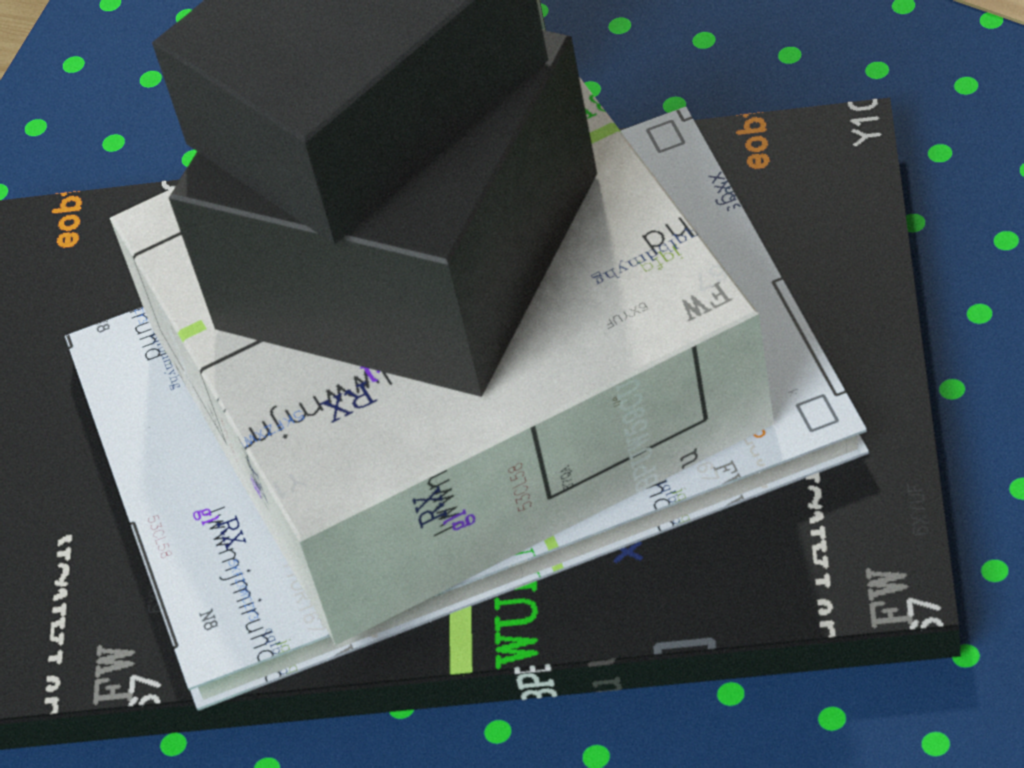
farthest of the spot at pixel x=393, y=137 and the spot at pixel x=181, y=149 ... the spot at pixel x=181, y=149
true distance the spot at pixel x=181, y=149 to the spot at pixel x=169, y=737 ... 0.193 m
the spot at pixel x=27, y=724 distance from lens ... 0.758 m
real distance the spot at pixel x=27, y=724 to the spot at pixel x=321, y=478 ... 0.103 m
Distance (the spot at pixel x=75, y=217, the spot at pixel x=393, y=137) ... 0.189 m
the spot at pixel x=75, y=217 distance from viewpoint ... 0.854 m
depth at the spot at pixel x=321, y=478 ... 0.719 m
